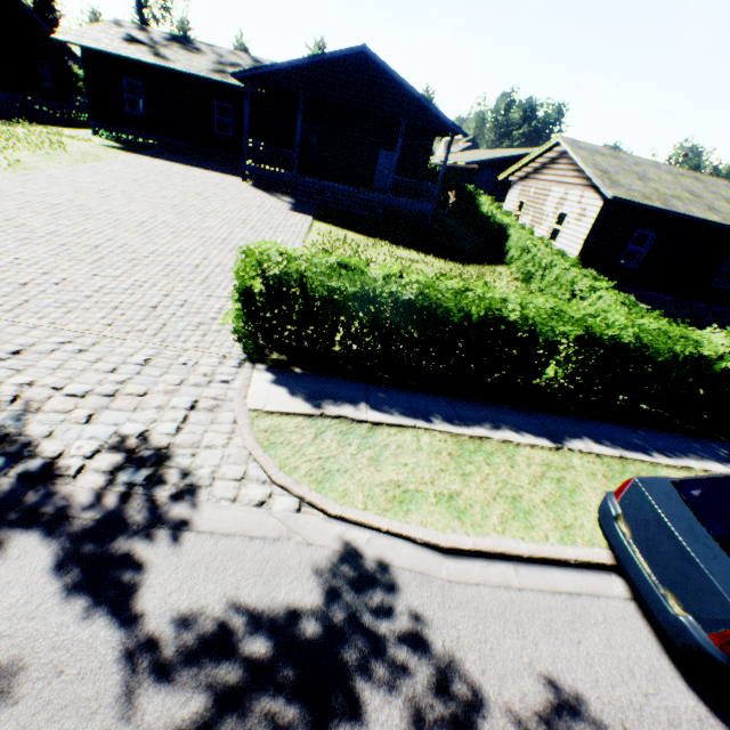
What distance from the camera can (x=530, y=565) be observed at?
438 centimetres

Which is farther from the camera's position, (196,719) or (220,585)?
(220,585)

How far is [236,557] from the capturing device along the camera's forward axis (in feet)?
12.1

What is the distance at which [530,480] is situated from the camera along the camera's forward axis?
217 inches

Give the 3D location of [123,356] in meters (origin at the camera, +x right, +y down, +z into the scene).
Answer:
(-4.08, -0.14, 6.17)

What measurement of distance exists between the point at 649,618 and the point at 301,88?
21273 millimetres

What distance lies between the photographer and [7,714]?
2473 millimetres

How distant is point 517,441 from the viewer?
6.31m

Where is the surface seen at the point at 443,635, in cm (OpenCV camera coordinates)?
(75, 259, 349)

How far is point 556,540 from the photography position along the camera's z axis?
15.2 ft

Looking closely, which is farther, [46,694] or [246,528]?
[246,528]

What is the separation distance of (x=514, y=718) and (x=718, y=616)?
79.0 inches

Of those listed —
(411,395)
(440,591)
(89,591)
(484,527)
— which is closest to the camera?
(89,591)

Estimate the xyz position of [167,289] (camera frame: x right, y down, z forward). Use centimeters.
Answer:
(-458, -176, 845)

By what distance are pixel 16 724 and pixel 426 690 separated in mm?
2938

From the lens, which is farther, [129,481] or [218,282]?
[218,282]

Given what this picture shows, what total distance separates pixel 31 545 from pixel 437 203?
28884 millimetres

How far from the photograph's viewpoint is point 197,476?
4.41 meters

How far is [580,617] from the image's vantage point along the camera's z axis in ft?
12.9

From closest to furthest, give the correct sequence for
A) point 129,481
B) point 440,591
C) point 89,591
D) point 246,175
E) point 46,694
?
point 46,694, point 89,591, point 440,591, point 129,481, point 246,175

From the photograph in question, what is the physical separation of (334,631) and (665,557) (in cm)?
338

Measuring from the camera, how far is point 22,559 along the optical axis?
10.7 ft

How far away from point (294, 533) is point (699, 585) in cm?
394
